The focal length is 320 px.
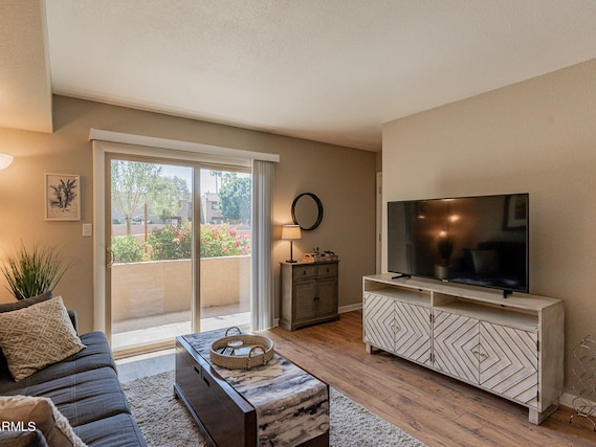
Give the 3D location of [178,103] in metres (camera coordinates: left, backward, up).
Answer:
(1.18, -3.21, 1.19)

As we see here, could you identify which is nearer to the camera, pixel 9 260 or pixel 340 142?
pixel 9 260

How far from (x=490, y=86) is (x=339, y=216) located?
2604 millimetres

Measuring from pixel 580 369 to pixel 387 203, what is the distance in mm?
2080

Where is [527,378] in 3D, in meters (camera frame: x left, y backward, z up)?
(-1.57, -2.24, -1.06)

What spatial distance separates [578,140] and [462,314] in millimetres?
1563

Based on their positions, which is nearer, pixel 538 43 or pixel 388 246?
pixel 538 43

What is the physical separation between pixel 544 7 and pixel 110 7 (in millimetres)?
2379

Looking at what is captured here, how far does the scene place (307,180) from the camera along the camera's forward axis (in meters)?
4.63

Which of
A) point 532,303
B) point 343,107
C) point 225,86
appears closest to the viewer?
point 532,303

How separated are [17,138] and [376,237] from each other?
4.64 metres

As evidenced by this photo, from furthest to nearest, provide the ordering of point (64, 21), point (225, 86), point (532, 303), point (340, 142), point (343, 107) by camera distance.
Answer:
point (340, 142)
point (343, 107)
point (225, 86)
point (532, 303)
point (64, 21)

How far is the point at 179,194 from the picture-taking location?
12.0 feet

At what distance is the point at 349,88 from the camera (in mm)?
2881

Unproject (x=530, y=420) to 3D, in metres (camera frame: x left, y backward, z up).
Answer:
(-1.59, -2.23, -1.35)

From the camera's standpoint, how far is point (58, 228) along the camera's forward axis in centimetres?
296

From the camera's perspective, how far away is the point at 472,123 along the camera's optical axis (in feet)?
10.0

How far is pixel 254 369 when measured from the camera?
6.38 ft

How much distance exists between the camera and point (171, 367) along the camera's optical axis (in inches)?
119

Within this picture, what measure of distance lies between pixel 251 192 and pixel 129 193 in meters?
1.39

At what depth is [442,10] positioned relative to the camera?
1.82 metres

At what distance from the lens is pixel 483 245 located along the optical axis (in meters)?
2.66

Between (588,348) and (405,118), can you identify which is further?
(405,118)
